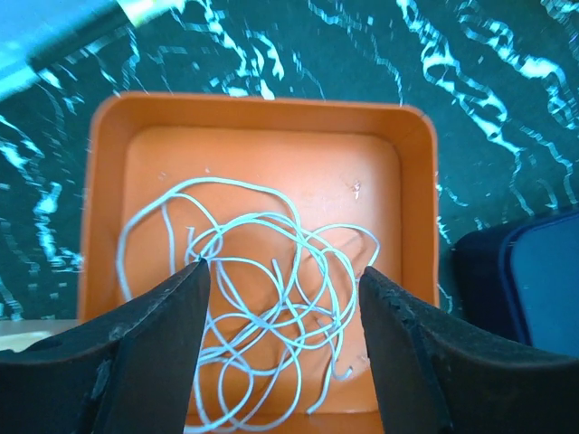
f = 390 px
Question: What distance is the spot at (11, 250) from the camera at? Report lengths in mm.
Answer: 244 millimeters

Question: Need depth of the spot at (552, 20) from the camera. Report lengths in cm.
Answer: 29.4 centimeters

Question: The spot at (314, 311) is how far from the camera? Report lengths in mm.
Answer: 250 millimeters

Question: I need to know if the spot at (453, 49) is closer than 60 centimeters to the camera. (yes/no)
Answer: yes

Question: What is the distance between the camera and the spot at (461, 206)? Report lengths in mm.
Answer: 273 millimeters

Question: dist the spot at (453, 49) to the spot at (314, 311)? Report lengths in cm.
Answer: 21.3 centimeters

